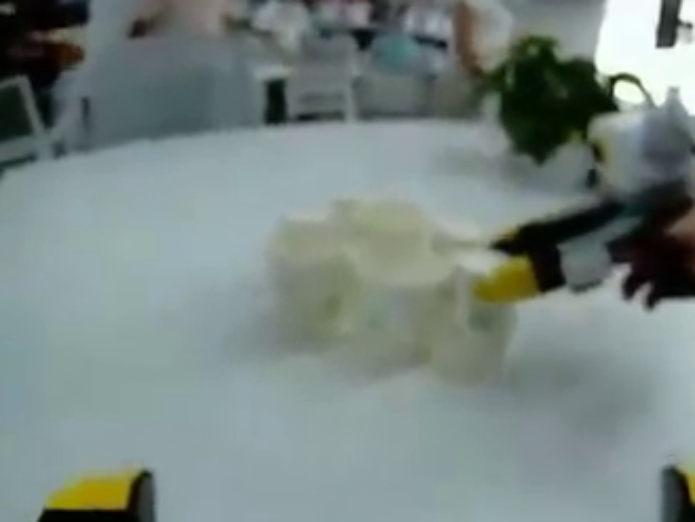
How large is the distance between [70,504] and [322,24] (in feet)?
17.945

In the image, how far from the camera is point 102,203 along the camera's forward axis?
0.644 meters

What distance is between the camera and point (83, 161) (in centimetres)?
87.5

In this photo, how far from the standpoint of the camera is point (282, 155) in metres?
0.920

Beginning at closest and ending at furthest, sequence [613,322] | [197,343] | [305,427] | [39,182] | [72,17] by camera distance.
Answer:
[305,427] < [197,343] < [613,322] < [39,182] < [72,17]

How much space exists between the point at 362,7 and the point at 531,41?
478.4 centimetres

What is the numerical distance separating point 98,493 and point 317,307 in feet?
0.892

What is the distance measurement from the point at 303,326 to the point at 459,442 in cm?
15.4

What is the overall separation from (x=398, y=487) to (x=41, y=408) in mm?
275

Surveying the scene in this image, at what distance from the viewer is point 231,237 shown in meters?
0.552

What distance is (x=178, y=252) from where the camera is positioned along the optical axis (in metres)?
0.509

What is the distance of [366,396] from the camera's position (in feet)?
1.062

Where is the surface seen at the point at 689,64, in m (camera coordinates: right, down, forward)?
(3.840, -2.365, 3.714)

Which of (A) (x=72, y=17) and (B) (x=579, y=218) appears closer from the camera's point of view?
(B) (x=579, y=218)

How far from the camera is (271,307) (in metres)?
0.422

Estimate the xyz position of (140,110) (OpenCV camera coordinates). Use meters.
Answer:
(-0.540, -0.386, 1.030)

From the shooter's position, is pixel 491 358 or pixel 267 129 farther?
pixel 267 129

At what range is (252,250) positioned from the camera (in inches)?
20.53

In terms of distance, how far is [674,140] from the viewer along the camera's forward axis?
22.8 cm

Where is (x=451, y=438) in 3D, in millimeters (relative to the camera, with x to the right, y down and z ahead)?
(70, 123, 289)

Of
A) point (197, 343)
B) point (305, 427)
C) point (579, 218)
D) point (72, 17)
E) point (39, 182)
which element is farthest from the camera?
point (72, 17)

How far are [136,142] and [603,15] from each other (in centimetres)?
578.9
